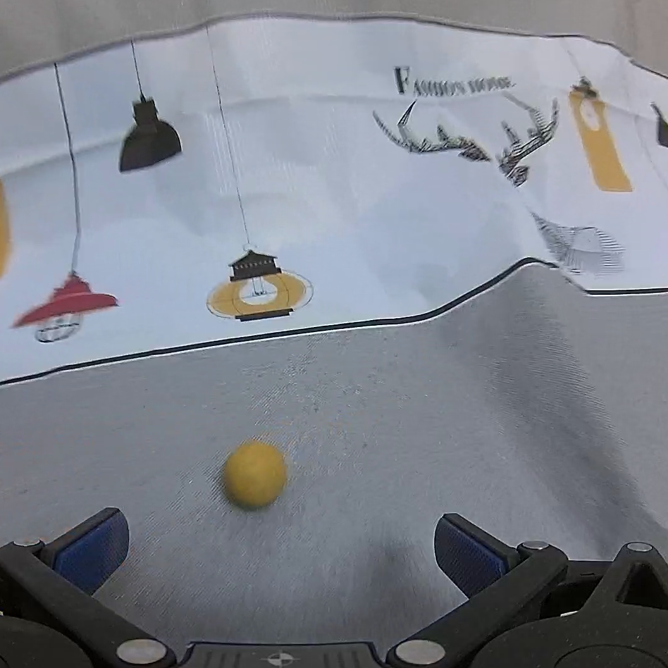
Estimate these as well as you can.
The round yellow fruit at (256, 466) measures 2.6 centimetres across.
